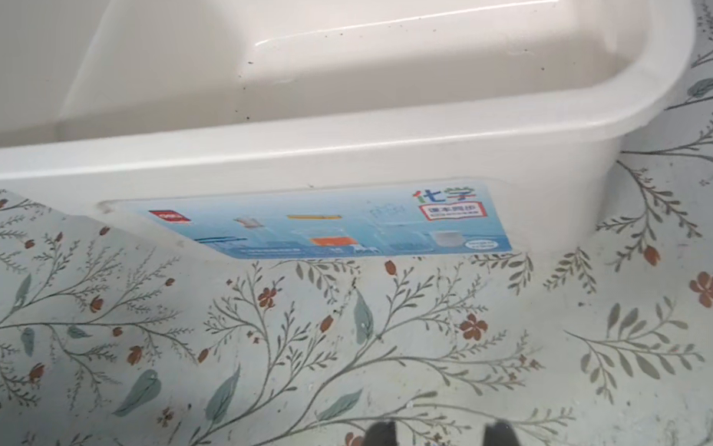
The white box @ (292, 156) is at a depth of 16.9 cm.
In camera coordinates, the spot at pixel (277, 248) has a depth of 32.2 cm.
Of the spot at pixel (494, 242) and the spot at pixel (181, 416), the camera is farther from the spot at pixel (181, 416).
